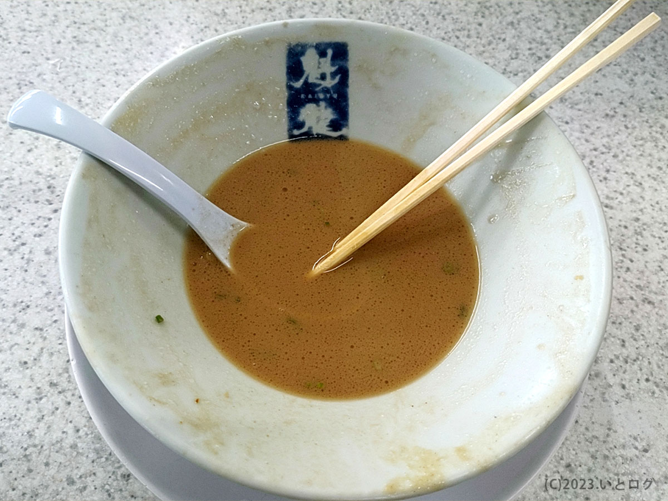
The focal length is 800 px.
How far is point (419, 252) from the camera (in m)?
0.332
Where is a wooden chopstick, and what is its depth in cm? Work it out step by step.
Pixel: (477, 148)
Edge pixels: (312, 274), (657, 17)
Apparent span = sqrt((657 - 312)**2 + (274 - 17)**2) = 430 px
Physical span ~ 16.5 cm
Distance from the camera = focal length * physical span / apparent span = 800 * 16.5 / 430 = 30.7 cm
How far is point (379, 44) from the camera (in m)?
0.323
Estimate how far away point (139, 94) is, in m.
0.294
